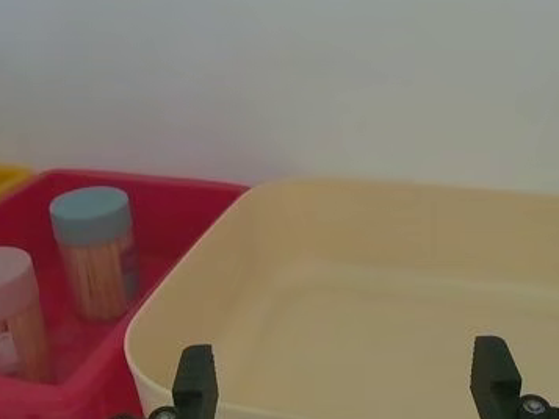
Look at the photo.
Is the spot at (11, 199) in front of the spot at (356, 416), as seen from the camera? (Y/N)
N

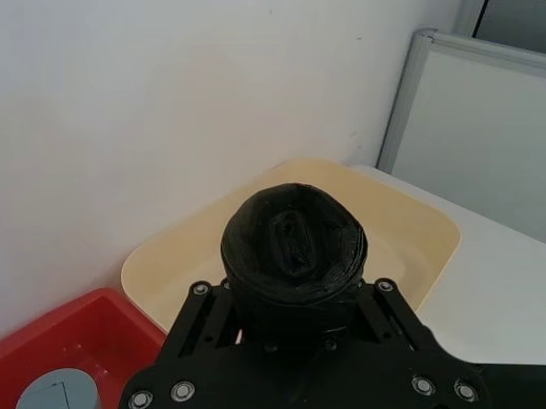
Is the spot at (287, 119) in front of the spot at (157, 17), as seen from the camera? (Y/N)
N

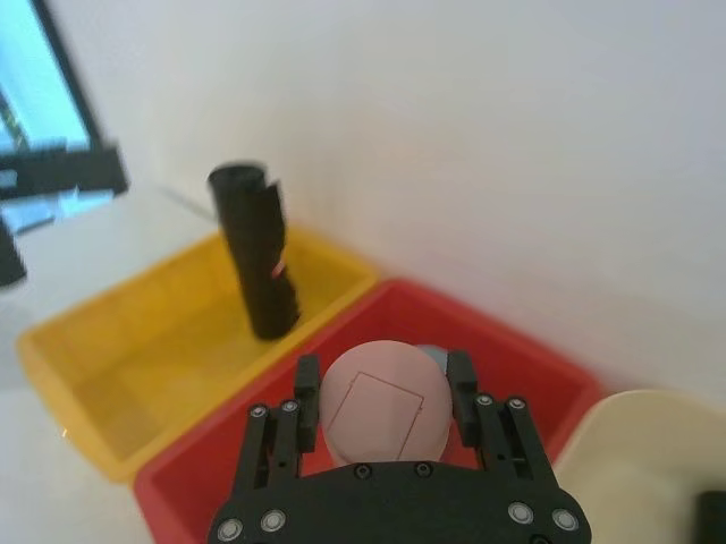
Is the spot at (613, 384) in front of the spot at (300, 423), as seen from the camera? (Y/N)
N

